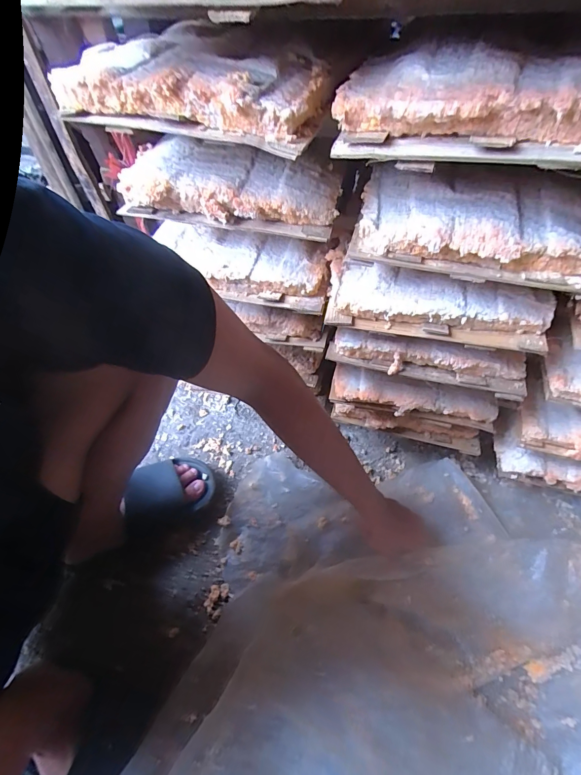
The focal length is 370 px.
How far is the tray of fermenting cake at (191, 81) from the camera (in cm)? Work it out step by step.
Edges: (52, 70), (322, 120)
Physical size ≈ 22.5 cm
Size in the image = sqrt((322 - 52)^2 + (120 - 70)^2) = 275 px
Distance from the camera = focal length * physical size / size in the image = 370 * 22.5 / 275 = 30.3 cm
